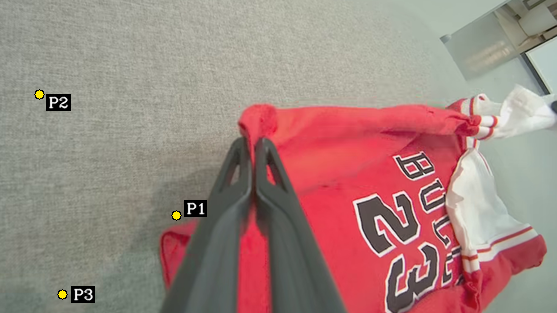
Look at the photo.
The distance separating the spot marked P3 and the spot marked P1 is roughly 57 mm.
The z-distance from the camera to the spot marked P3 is 112 mm.
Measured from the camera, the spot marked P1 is 149 mm away.
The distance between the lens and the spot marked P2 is 124 mm.
